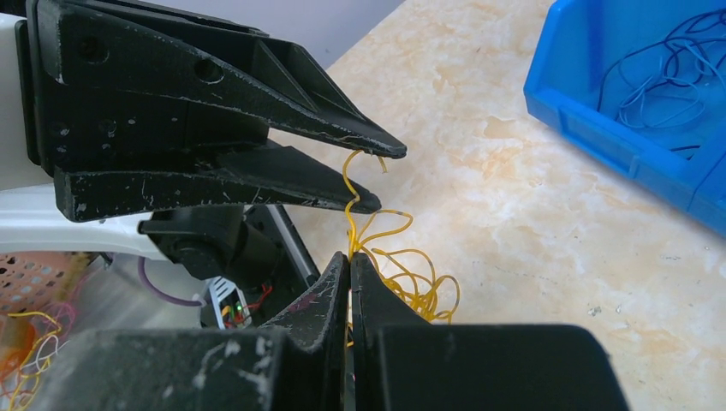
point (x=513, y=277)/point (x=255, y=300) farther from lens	point (x=255, y=300)
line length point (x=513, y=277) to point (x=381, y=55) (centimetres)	39.2
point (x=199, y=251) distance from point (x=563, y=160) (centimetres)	33.5
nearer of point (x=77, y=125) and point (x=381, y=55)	point (x=77, y=125)
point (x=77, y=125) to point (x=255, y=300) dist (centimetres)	31.5
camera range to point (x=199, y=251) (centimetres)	32.2
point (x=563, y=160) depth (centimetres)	33.4
